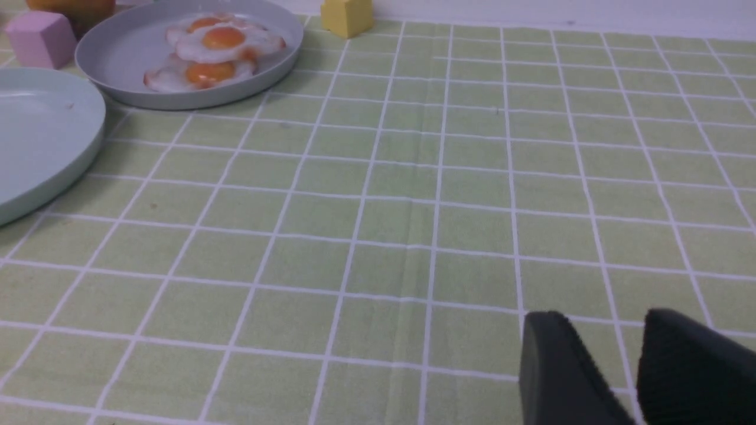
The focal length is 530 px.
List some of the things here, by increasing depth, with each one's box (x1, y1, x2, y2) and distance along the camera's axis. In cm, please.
- white plate: [0, 68, 106, 225], 39.5 cm
- fried egg: [144, 54, 257, 93], 43.6 cm
- pink block: [5, 11, 76, 69], 43.8 cm
- fried egg: [174, 18, 286, 64], 45.6 cm
- gray plate: [75, 0, 304, 110], 46.6 cm
- fried egg: [165, 12, 266, 47], 49.2 cm

